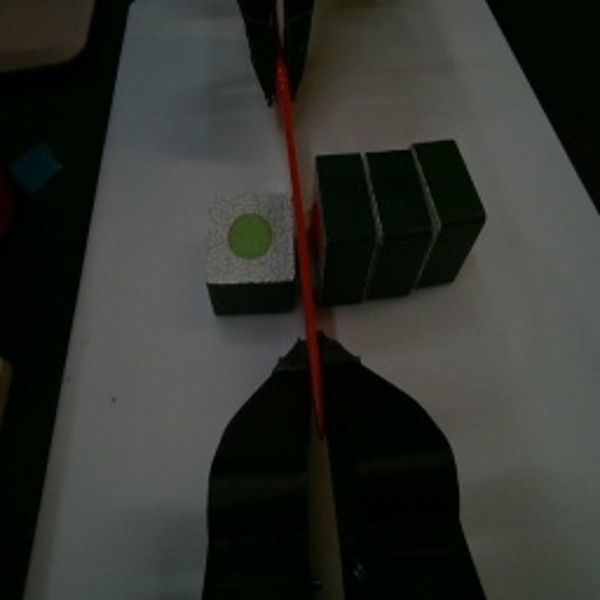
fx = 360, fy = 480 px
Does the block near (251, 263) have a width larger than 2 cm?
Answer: yep
